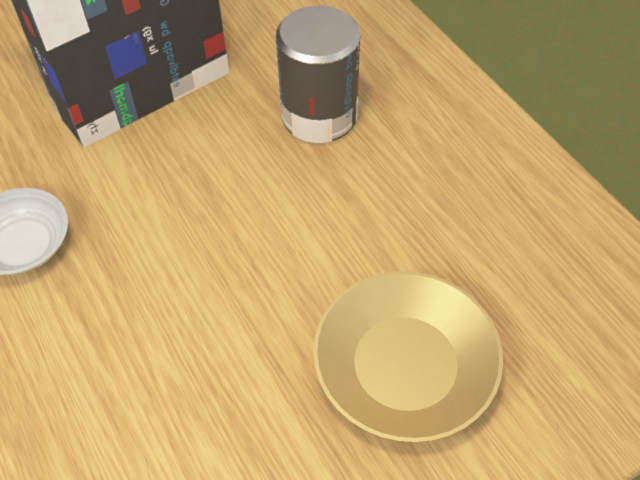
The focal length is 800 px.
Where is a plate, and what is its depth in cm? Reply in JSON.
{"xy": [408, 356], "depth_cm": 63.3}
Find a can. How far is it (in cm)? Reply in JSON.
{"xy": [318, 73], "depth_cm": 68.7}
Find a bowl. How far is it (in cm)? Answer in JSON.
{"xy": [29, 229], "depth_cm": 70.7}
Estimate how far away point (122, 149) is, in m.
0.765
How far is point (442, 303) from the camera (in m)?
0.648
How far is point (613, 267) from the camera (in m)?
0.683
